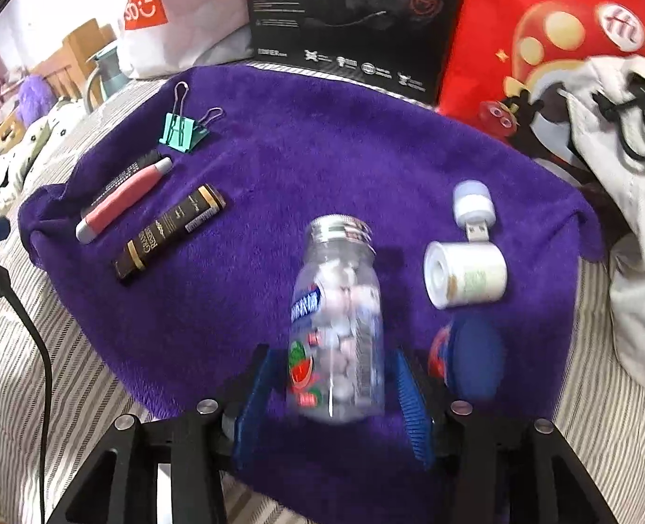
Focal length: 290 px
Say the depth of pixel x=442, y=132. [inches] 6.1
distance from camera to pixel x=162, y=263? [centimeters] 14.9
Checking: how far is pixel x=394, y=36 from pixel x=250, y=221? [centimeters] 19.5
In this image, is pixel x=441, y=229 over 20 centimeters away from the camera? no
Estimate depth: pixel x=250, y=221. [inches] 6.3
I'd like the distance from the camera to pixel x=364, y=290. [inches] 4.2
